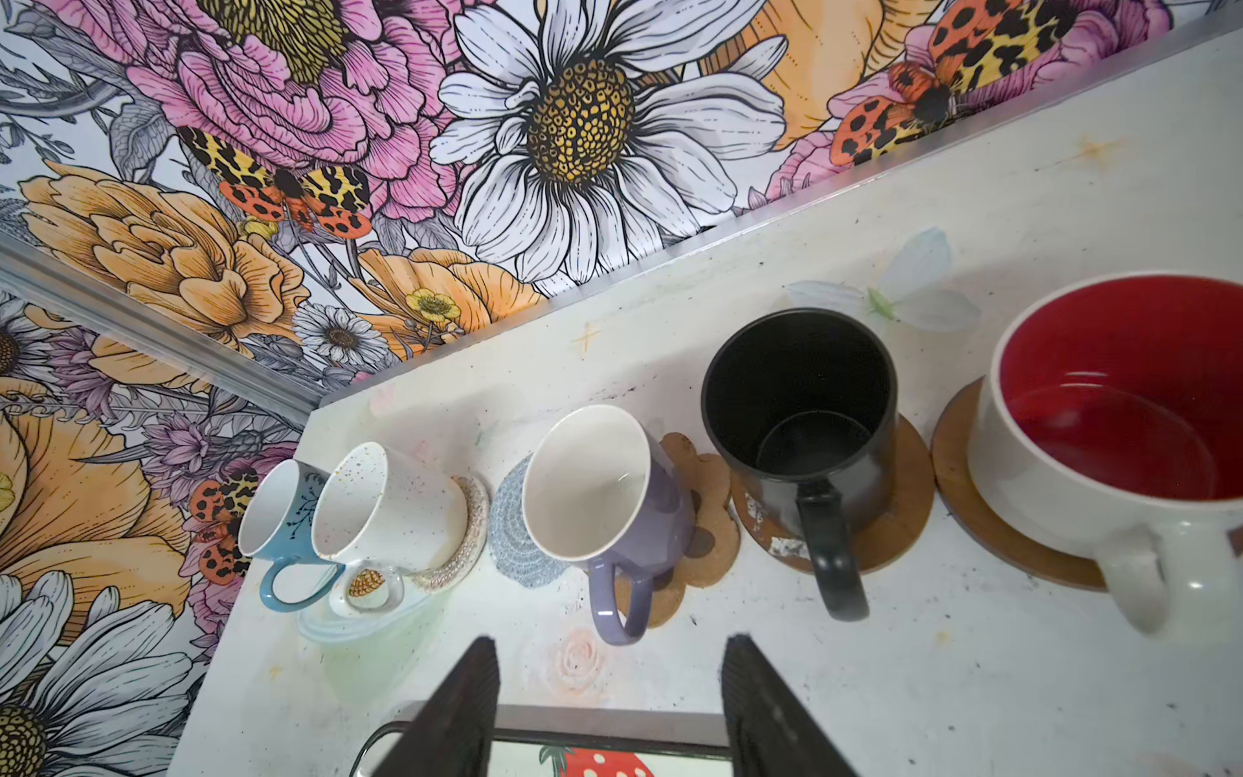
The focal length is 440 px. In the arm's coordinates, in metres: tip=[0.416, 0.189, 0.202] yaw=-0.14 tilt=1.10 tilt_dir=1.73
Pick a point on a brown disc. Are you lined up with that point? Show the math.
Brown disc: pixel (901, 512)
Where the gripper would land if it went straight down: (783, 680)
Gap right in the picture ≈ 0.079 m
Gap up in the picture ≈ 0.071 m
Picture right, in the arm's axes = (cos(yaw), sin(yaw)) = (cos(-0.14), sin(-0.14)) = (0.990, -0.140)
Picture up, in the arm's axes = (-sin(yaw), cos(yaw)) = (0.140, 0.990)
Move = gap right · picture right + gap up · picture up = 0.079 · (0.990, -0.140) + 0.071 · (0.140, 0.990) = (0.088, 0.059) m
Target = tip + move = (0.416, 0.189) + (0.088, 0.059) = (0.504, 0.248) m
Distance to move = √(0.088² + 0.059²) = 0.106 m
Lined up (within 0.02 m)? 0.106 ≥ 0.02, so no
